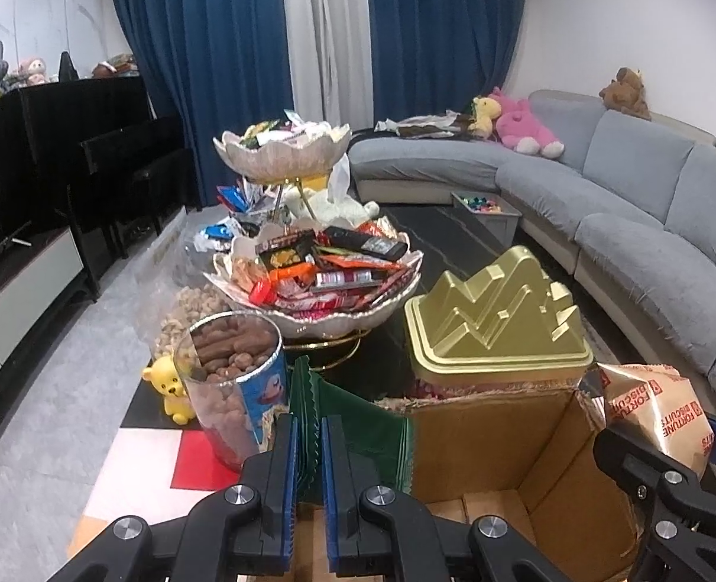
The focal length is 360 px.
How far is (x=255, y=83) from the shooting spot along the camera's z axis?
2087 mm

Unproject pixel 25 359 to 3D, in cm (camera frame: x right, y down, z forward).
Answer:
(-127.6, 22.6, 95.0)

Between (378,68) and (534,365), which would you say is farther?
(378,68)

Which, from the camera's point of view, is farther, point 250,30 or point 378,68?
point 378,68

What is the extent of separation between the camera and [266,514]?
2.58 inches

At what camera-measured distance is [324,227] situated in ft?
1.91

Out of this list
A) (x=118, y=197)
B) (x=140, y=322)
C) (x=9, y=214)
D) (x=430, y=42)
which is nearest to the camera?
(x=140, y=322)

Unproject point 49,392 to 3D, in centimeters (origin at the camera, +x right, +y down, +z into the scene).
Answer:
(-106.2, 32.6, 88.9)

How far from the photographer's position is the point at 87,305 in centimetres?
135.5

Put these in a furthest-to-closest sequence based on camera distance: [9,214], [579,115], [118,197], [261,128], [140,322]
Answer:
[579,115], [118,197], [9,214], [261,128], [140,322]

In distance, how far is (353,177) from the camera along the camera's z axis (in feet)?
6.19

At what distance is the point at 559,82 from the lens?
2.07 m

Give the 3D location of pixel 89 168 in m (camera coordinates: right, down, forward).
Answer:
(-1.063, -0.546, 1.130)

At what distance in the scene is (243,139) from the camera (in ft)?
1.58

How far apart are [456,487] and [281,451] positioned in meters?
0.26

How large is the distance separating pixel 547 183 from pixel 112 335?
1.89m

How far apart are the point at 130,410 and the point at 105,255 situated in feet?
5.52

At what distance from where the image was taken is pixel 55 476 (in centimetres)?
62.9

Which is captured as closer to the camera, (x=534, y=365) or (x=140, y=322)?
(x=534, y=365)

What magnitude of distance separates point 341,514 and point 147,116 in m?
2.88

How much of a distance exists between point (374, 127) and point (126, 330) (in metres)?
1.87

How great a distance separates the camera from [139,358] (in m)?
1.07
